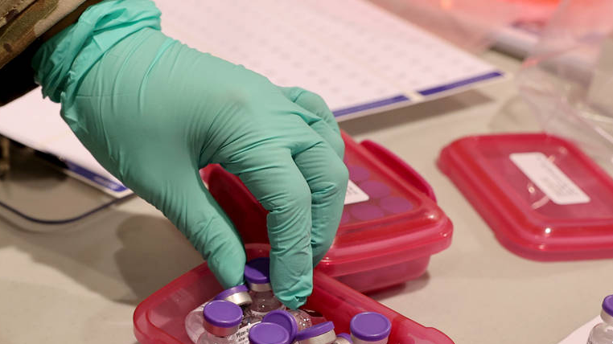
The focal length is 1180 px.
Input: What's the camera's distance to the pink plastic lid at (366, 217) in inches? Round it.
Output: 21 in
